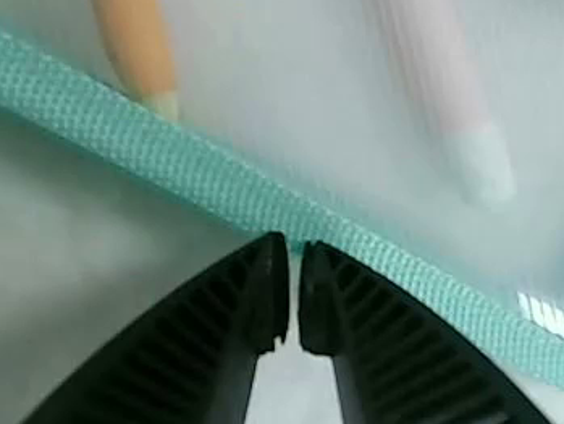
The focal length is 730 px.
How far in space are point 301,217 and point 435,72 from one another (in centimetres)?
4.4

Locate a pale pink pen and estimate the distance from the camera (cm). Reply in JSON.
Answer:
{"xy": [409, 0], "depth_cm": 15.5}

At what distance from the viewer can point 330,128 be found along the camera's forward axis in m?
0.15

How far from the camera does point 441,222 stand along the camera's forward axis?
0.500 ft

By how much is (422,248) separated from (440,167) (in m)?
0.02

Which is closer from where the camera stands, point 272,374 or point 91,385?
point 91,385

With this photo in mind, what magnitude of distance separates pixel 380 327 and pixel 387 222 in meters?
0.05

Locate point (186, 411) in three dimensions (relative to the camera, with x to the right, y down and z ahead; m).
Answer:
(-0.011, 0.024, 0.090)

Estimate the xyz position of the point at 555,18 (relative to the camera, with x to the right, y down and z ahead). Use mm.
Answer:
(61, -43, 156)

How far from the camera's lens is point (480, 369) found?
91mm

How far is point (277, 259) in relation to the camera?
0.397 ft

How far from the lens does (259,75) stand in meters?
0.16

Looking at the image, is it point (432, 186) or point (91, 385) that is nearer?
point (91, 385)

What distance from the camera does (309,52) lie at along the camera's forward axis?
159 mm

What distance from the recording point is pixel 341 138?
15.1 cm

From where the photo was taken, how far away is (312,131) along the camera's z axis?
0.509 feet

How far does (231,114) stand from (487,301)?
67mm
